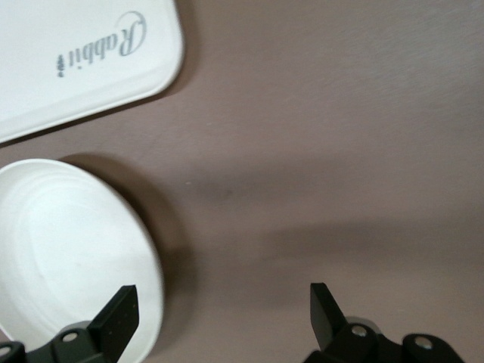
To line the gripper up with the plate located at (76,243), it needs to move 14cm left.
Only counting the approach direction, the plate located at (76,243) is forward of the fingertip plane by 10cm.
